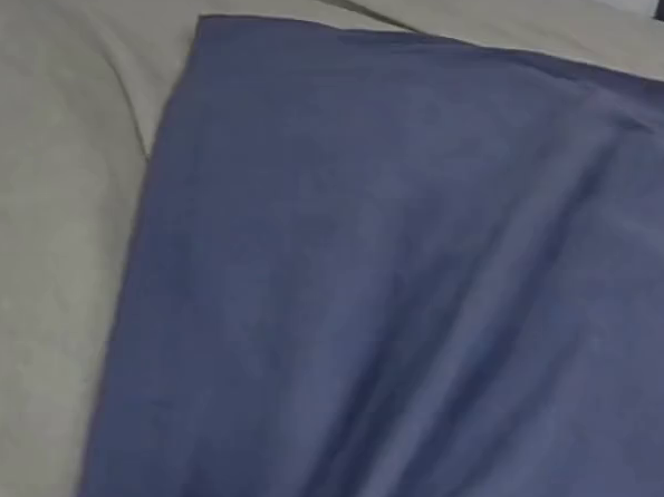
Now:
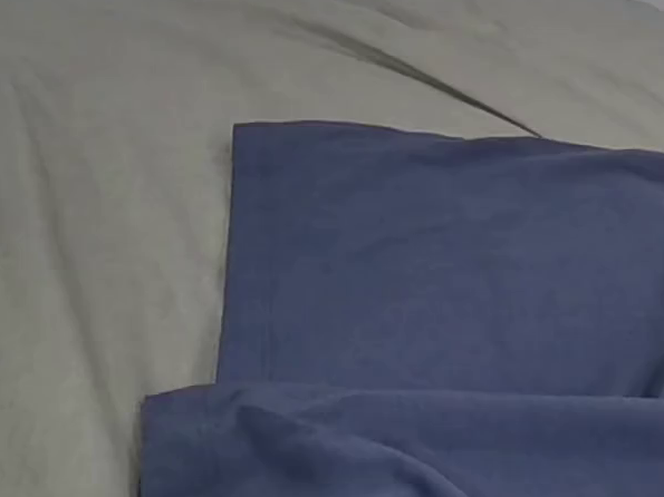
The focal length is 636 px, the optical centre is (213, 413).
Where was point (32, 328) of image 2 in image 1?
[15, 110]
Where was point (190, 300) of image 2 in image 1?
[141, 97]
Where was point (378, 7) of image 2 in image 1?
out of view
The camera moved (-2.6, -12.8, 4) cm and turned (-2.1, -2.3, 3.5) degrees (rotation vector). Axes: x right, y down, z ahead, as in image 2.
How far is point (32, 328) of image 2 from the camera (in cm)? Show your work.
Match in image 1: (15, 110)
Lens distortion: too large to triangulate
Depth: about 25.7 cm
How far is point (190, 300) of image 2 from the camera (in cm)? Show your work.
Match in image 1: (141, 97)
Lens distortion: too large to triangulate
Depth: about 26.2 cm
